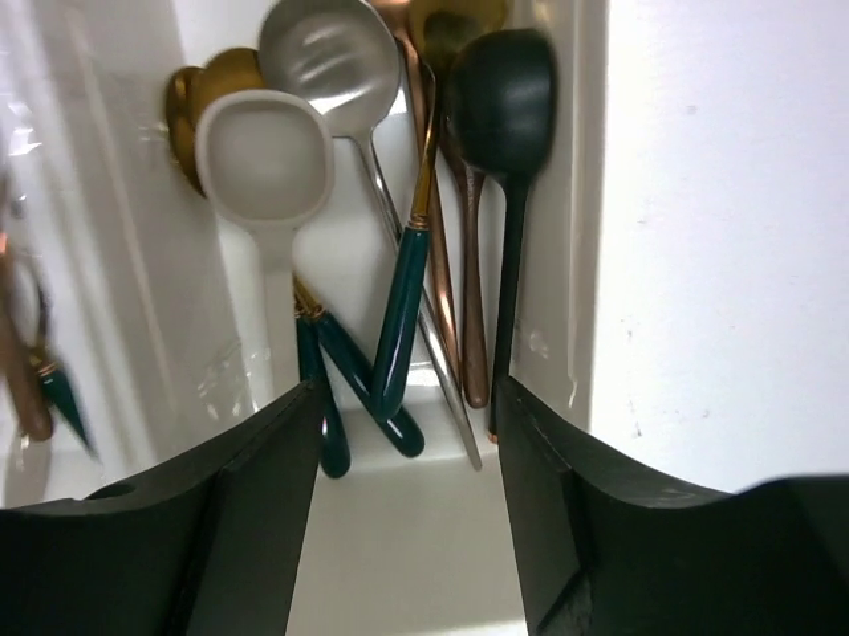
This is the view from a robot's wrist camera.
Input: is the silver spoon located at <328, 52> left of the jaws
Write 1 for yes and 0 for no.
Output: 1
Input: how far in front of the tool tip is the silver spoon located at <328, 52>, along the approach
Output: 0.094 metres
